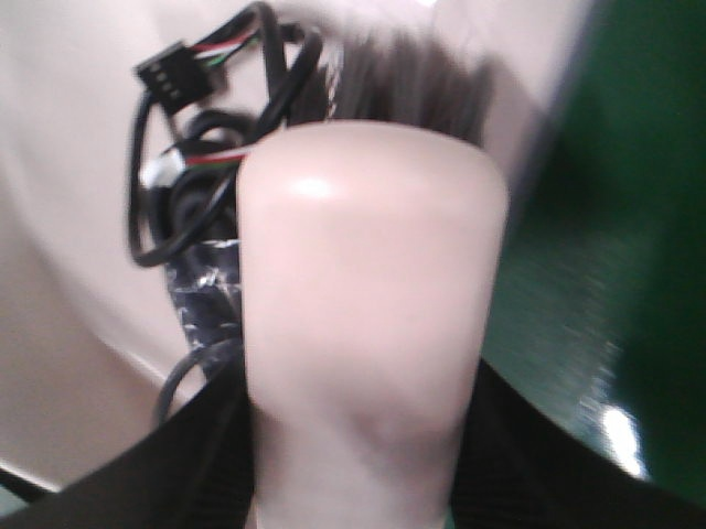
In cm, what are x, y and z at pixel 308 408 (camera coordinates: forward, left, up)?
(9.2, 0.8, -2.7)

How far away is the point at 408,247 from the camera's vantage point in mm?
83

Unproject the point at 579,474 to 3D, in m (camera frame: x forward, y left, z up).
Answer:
(0.072, -0.030, -0.030)

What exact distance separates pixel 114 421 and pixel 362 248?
20.1 cm

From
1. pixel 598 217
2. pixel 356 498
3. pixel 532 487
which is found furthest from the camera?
pixel 598 217

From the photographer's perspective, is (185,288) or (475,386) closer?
(475,386)

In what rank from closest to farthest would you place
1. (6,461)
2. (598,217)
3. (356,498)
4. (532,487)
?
1. (532,487)
2. (356,498)
3. (598,217)
4. (6,461)

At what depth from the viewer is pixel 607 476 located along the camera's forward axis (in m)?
0.072

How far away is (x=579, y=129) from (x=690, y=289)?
47mm

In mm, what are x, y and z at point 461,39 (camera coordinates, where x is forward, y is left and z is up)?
(126, -25, 48)

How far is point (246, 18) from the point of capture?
14.3 cm

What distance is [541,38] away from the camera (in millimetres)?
119

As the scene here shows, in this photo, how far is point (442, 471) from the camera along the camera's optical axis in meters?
0.102

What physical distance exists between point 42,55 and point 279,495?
153 mm

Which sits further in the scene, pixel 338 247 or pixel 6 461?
pixel 6 461

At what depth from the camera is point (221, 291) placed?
0.148m

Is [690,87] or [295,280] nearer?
[295,280]

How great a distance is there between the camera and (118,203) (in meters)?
0.193

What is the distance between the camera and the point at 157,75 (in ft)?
0.541

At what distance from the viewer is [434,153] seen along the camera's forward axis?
83 millimetres

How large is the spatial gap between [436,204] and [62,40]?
14.3 cm

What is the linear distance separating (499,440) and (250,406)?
0.148ft

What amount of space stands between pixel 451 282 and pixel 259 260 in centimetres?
3.2
